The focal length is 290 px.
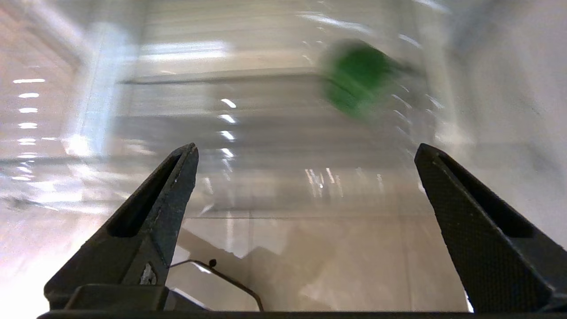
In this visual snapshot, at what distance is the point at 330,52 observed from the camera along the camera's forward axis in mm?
428
